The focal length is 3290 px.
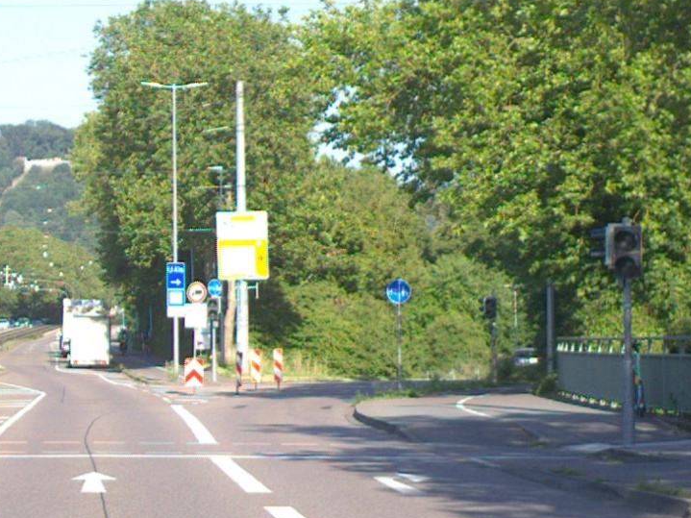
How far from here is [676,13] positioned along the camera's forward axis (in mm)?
28478

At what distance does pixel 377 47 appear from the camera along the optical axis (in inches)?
2949

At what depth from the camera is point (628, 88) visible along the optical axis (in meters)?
74.5

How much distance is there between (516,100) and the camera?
7235cm

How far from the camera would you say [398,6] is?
252ft

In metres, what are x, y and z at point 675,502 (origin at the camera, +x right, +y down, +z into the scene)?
(2.93, 2.15, 29.44)

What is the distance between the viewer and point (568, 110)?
252ft

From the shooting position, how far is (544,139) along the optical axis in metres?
71.3

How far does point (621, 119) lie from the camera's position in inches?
2829

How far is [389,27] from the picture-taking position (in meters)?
74.1
